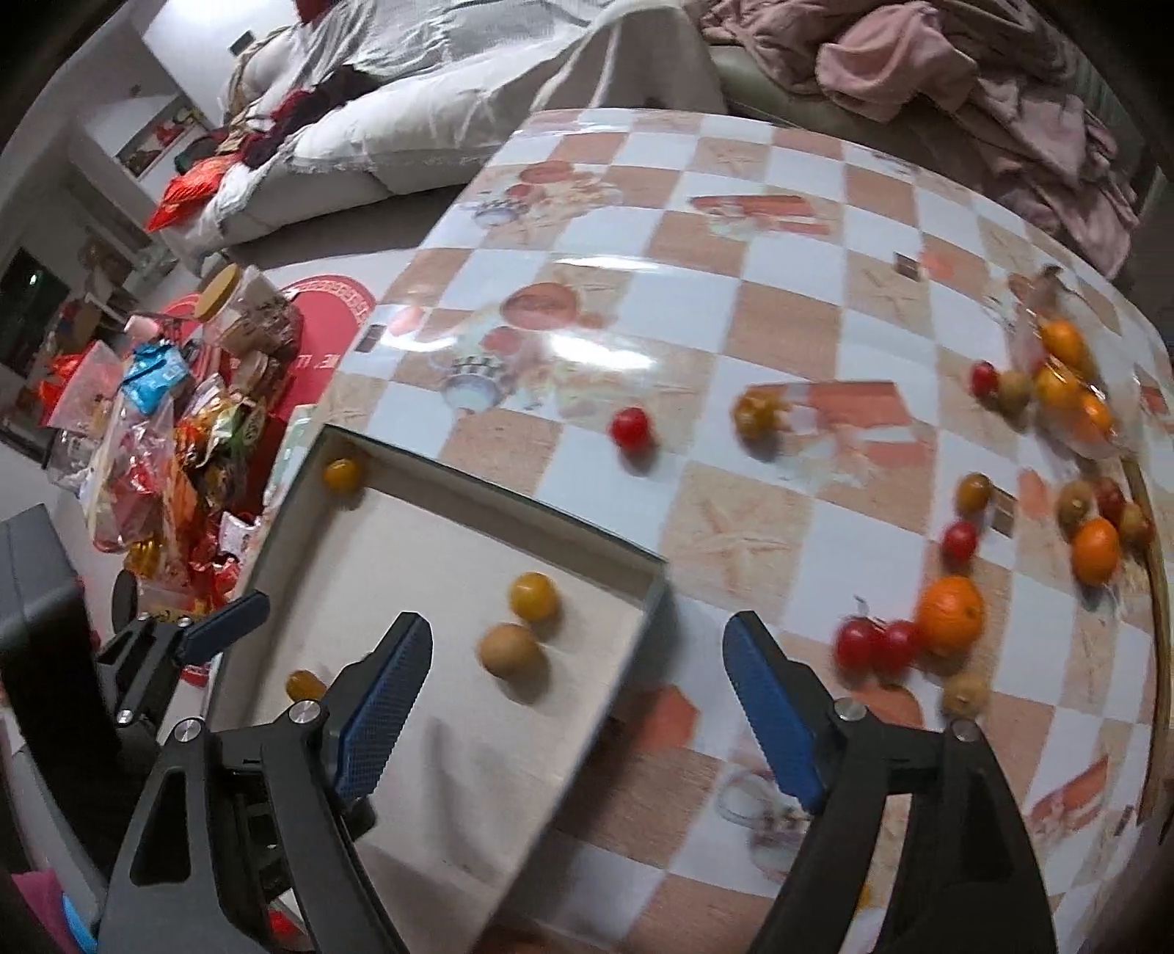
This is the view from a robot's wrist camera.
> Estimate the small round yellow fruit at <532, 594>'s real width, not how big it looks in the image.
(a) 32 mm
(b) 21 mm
(b)
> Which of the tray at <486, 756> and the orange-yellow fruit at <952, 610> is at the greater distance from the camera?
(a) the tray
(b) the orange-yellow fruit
(a)
